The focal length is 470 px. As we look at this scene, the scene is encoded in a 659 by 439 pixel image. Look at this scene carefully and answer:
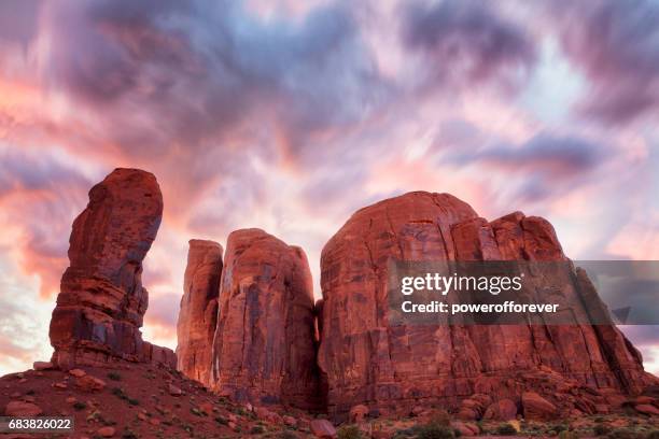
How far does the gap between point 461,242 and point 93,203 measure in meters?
35.7

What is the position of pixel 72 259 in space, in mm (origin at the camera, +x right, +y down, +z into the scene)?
(-15187, 2388, 27797)

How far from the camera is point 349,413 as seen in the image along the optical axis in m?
43.0

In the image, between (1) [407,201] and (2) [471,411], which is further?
(1) [407,201]

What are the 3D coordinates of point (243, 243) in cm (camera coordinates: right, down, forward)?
(-1055, 298, 5791)

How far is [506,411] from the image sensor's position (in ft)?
115

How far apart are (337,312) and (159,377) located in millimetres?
25014

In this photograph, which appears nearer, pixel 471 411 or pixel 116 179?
pixel 116 179

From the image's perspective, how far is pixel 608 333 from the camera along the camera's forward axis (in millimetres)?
42250

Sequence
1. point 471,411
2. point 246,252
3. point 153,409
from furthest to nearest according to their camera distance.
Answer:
point 246,252 > point 471,411 > point 153,409

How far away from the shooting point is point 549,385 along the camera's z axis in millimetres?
37875

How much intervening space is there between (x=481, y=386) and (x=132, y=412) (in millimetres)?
29778

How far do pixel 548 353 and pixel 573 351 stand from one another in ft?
6.66

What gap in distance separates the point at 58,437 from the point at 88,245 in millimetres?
13383

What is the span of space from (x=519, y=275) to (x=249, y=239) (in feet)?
103

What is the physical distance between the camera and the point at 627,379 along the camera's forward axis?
39.2 meters

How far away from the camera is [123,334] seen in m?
27.8

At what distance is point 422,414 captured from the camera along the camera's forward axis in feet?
128

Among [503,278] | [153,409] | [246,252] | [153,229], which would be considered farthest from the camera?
[246,252]

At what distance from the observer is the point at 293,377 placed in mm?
52938

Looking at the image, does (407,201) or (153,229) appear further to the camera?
(407,201)

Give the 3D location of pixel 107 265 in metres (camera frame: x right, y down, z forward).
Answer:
(-13.27, 2.73, 28.05)

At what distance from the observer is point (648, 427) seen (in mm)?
26359
